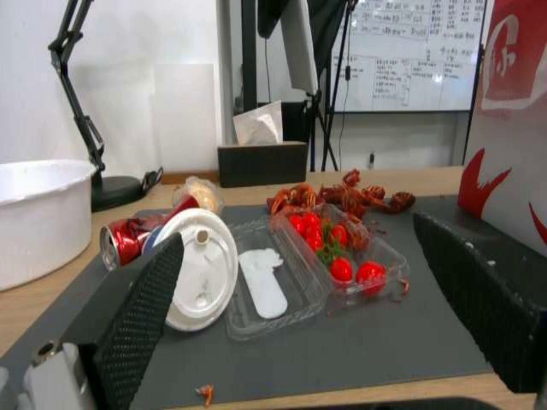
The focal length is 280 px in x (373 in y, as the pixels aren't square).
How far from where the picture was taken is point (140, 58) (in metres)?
0.722

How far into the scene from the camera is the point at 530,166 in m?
0.402

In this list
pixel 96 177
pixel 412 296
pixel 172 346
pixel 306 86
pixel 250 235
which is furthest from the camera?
pixel 306 86

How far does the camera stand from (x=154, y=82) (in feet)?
2.423

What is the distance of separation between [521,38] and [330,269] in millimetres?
394

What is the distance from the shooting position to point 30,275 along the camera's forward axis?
1.157 ft

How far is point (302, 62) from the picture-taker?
1308 mm

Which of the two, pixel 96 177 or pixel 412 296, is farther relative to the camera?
pixel 96 177

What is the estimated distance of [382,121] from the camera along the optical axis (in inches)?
111.90

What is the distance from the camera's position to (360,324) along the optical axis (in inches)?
11.02

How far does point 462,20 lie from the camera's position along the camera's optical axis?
2529 mm

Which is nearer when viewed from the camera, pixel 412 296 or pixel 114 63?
pixel 412 296

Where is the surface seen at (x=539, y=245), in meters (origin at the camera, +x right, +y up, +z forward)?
(0.386, -0.042, 0.396)

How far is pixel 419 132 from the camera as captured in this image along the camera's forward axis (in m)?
2.937

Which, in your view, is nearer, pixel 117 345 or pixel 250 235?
pixel 117 345

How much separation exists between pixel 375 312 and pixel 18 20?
91.3 cm

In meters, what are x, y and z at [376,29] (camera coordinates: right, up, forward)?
(0.927, 1.179, 2.449)

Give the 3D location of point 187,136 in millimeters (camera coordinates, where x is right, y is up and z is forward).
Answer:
(-223, 139, 732)

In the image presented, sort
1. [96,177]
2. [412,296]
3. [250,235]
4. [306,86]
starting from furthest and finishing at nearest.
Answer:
[306,86] → [96,177] → [250,235] → [412,296]

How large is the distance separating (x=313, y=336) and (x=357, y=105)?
2552 mm

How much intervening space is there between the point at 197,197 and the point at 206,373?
28.2 centimetres

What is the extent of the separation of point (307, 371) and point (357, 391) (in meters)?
0.041

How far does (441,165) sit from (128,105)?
327.0 centimetres
